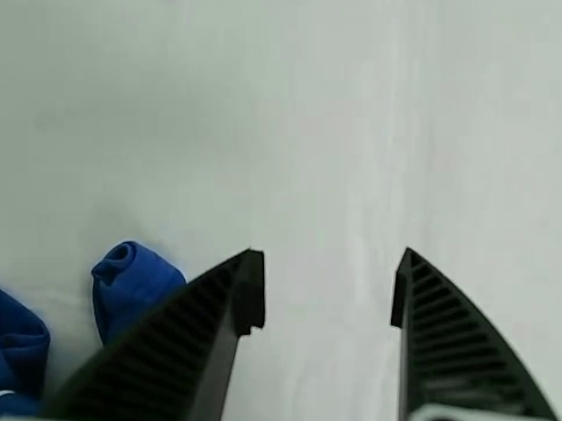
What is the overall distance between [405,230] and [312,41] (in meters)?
0.09

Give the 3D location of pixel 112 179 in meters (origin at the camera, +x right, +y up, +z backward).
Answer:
(-0.078, 0.014, -0.245)

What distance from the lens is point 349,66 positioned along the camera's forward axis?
22.2 cm

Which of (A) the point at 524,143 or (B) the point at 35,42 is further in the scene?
(B) the point at 35,42

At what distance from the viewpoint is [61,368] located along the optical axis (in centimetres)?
25.5

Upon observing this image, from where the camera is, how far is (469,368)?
89 millimetres

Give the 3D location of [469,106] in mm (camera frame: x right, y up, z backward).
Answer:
(78, 43, -215)

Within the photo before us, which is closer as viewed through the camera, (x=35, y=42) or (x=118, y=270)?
(x=118, y=270)

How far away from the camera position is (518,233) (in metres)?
0.21

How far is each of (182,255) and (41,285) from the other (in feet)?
0.24

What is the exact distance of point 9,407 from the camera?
223 millimetres

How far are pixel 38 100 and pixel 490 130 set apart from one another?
20.4cm

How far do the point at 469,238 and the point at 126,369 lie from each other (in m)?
0.17

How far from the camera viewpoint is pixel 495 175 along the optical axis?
21.5 centimetres

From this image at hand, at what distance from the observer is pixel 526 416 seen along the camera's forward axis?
7.8cm

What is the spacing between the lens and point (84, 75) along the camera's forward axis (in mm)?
244

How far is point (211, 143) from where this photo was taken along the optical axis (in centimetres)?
23.5

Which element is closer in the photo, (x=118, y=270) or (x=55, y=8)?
(x=118, y=270)

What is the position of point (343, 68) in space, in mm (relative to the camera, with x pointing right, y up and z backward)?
(27, 61, -223)

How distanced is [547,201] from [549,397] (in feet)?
0.26

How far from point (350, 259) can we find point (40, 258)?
0.483 ft
